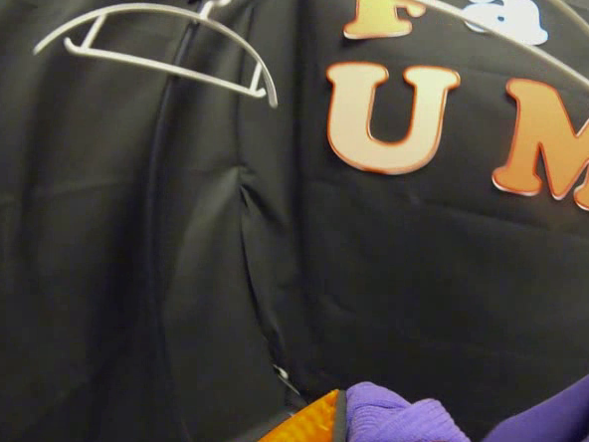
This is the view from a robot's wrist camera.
> The spot at 183,150 vs the spot at 322,441: is the first one farther from the camera? True or false?
True.
> Could you tell me how far apart the spot at 509,33 and the spot at 183,150 really are? Roughly is fine. Tell me briefly.
roughly 79 centimetres
> How much distance separates the camera from the spot at 580,286? Roughly is fine. Tell me briefly.
About 43 centimetres from the camera.
> the spot at 272,140 further from lens than the spot at 506,315
True or false?
True.
> Compare the spot at 509,33 with the spot at 219,395: which one is closer to the camera? Tell me briefly.
The spot at 509,33 is nearer.
> how far between the spot at 506,315 and the spot at 580,286
Roughly is fine. Tell me briefly.
Somewhere around 18 centimetres.
> Please compute the straight-line distance between the spot at 219,395 and the spot at 272,140. Roughly is fine. Tell me briefly.
Looks like 78 centimetres.
